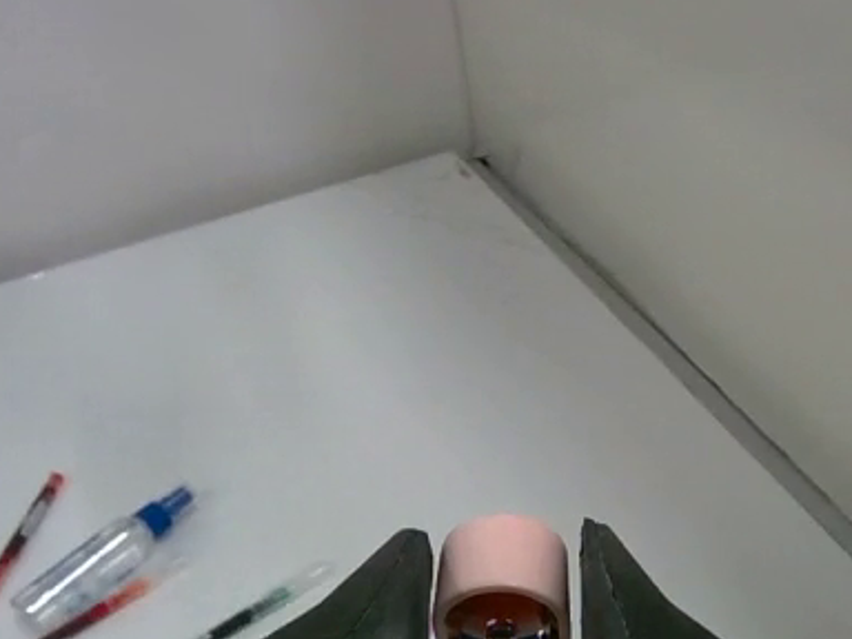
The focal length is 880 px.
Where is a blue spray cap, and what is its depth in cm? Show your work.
Pixel: (158, 515)
Edge pixels: (148, 526), (185, 488)
Size in pixels = sqrt((185 - 148)^2 + (526 - 488)^2) = 53 px
Real size: about 3.5 cm
Distance = focal length * real size / size in pixels = 880 * 3.5 / 53 = 58.1 cm
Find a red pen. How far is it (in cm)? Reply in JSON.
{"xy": [54, 482], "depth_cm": 65.0}
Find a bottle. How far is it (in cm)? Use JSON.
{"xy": [94, 571], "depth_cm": 56.7}
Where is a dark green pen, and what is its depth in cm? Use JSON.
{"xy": [316, 575], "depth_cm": 57.9}
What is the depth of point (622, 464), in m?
0.636
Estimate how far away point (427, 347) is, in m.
0.741
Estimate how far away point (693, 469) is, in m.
0.629
